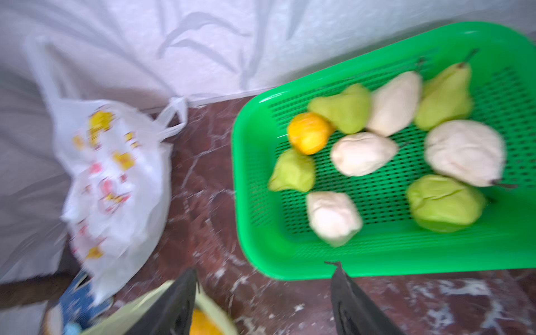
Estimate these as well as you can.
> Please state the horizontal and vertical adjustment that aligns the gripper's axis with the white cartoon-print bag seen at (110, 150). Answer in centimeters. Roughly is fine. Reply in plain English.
The alignment correction needed for the white cartoon-print bag seen at (110, 150) in the gripper frame is 29 centimeters left and 4 centimeters down.
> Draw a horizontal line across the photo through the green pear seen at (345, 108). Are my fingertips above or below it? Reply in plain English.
In the photo, the fingertips are below the green pear seen at (345, 108).
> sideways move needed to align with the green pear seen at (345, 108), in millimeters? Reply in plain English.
Relative to the jaws, the side-to-side position of the green pear seen at (345, 108) is 118 millimeters right.
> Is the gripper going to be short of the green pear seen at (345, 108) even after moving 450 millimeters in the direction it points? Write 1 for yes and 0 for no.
0
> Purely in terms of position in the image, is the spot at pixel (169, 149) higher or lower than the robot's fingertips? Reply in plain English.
In the image, the spot at pixel (169, 149) appears higher than the robot's fingertips.
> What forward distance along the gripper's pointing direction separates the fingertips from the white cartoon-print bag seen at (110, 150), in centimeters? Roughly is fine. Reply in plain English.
Measured along the approach axis, the fingertips are short of the white cartoon-print bag seen at (110, 150) by 27 centimeters.
